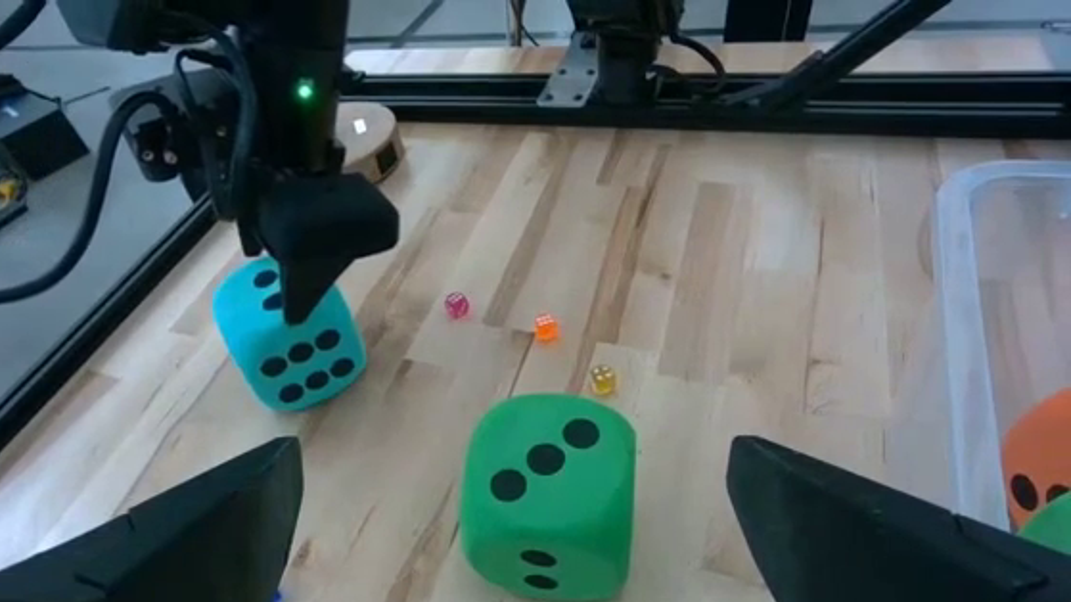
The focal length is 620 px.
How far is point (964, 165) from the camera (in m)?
0.486
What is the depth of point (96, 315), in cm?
52.9
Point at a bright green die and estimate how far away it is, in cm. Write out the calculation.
Position in the image: (554, 443)
Opposite edges: (541, 597), (553, 396)
Apparent size = √((553 − 541)² + (597 − 396)²) = 201 px
Actual size ≈ 10.0 cm
Depth = focal length × actual size ÷ apparent size = 620 × 10.0 ÷ 201 = 30.8 cm
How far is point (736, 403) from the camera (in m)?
0.380
